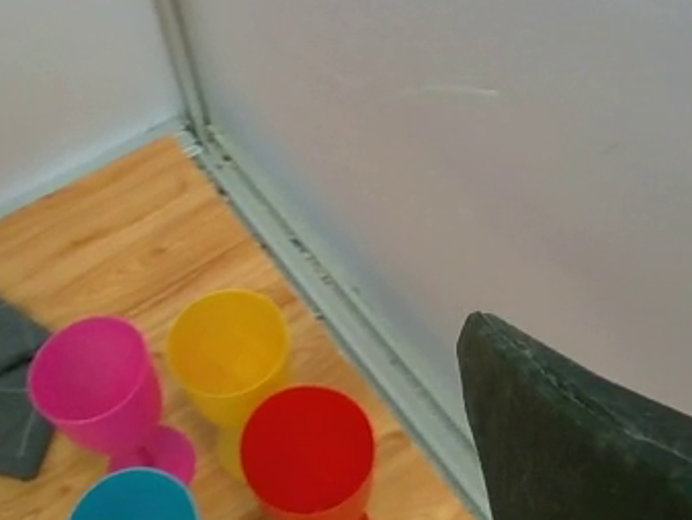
<question>Ranking point (611, 510) and point (285, 25) by distance from the camera, which comes out farther? Tell me briefly.</question>
<answer>Point (285, 25) sits farther back.</answer>
<question>I want to know how far point (117, 193) is from the camera. Tell me briefly.</question>
<answer>The camera is 85.1 cm from point (117, 193).</answer>
<question>What distance is point (433, 271) from the camera at? Tell me briefly.</question>
<answer>61.8 cm from the camera.</answer>
<question>Check whether point (183, 351) lies at a greater depth than point (150, 127). True or false?</question>
<answer>false</answer>
<question>Measure how far point (150, 127) and point (433, 271) are from each other. Tell me briefly.</question>
<answer>Roughly 45.7 cm in a straight line.</answer>
